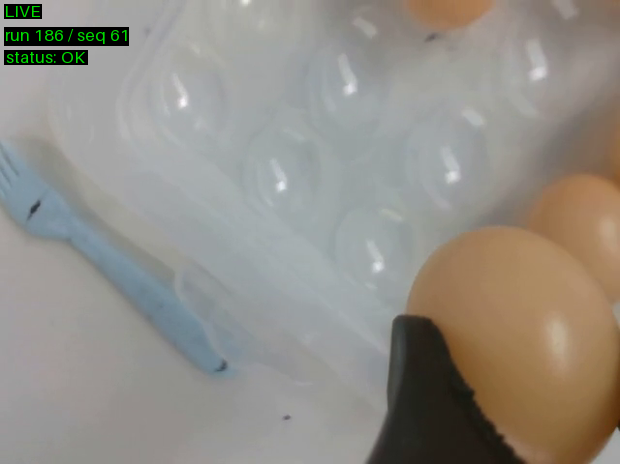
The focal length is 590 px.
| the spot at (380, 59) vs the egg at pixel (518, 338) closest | egg at pixel (518, 338) |
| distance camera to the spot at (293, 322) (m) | 0.292 |
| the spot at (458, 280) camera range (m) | 0.121 |
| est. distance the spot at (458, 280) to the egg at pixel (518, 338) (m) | 0.017 |
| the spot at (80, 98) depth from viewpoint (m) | 0.290 |
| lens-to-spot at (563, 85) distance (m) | 0.242 |
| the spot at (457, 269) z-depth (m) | 0.123 |
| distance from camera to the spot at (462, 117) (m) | 0.252 |
